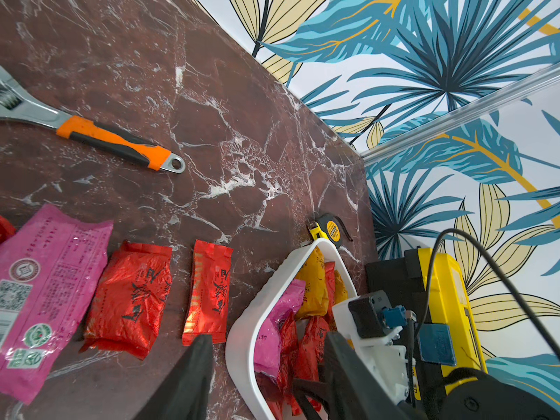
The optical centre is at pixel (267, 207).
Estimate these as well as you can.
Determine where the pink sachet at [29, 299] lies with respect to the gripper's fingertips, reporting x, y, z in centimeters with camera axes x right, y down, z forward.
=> (-16.7, 0.9, 6.9)
